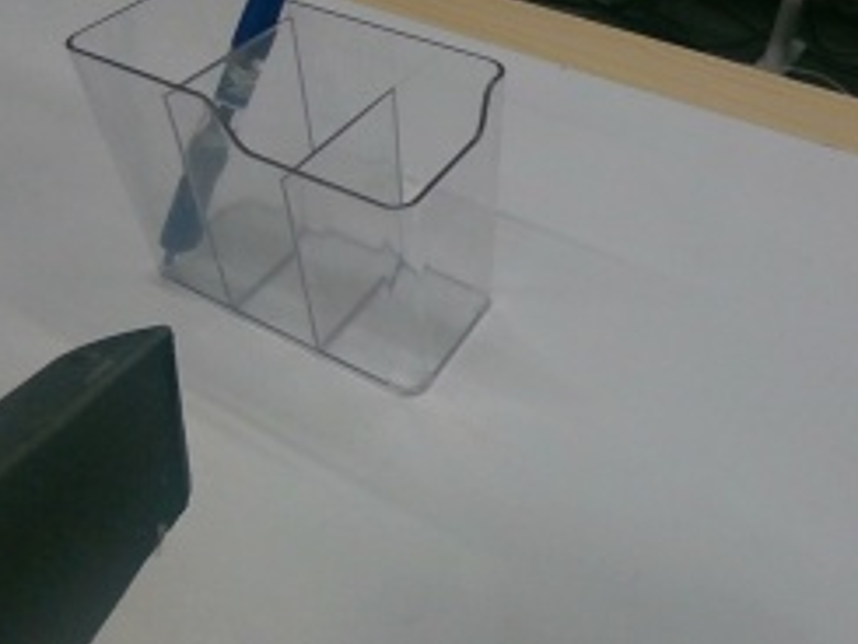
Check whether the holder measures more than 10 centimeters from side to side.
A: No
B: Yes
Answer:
B
